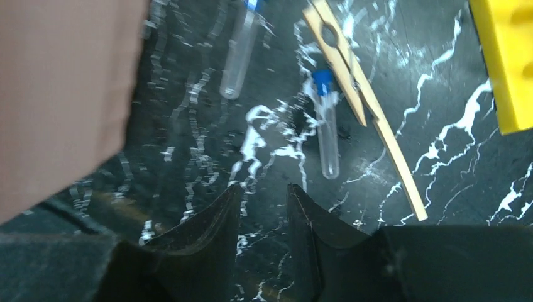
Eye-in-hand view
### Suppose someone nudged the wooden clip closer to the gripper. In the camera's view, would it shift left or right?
left

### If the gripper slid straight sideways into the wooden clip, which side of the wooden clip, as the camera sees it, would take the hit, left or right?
left

